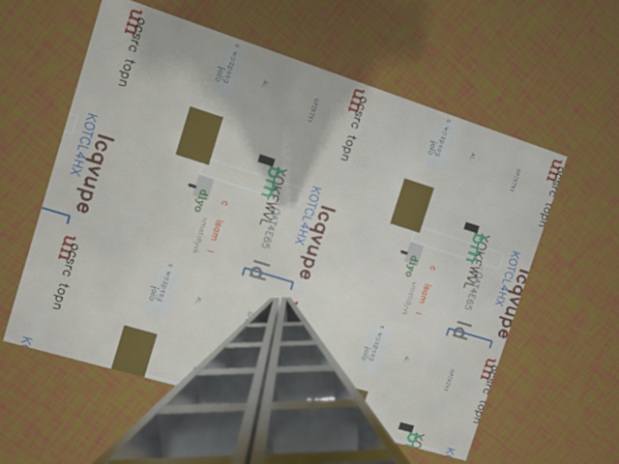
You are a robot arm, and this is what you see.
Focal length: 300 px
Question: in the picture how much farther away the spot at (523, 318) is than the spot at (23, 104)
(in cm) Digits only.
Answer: 2.7

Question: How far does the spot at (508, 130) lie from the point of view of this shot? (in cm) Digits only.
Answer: 18.8

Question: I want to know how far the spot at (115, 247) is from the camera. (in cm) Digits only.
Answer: 17.5

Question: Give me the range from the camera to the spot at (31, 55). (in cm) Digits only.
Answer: 16.7

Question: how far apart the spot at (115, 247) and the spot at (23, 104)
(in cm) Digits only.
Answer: 9.5

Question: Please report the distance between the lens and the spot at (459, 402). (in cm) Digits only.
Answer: 19.4

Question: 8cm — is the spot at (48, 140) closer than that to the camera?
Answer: no

